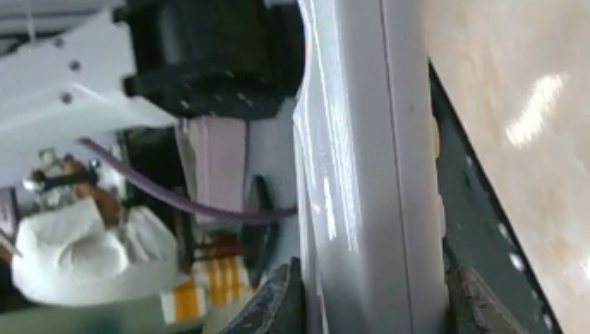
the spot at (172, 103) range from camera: 447 millimetres
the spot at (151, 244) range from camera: 2950 millimetres
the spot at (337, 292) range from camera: 122 millimetres
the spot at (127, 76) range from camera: 443 millimetres
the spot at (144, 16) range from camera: 446 millimetres
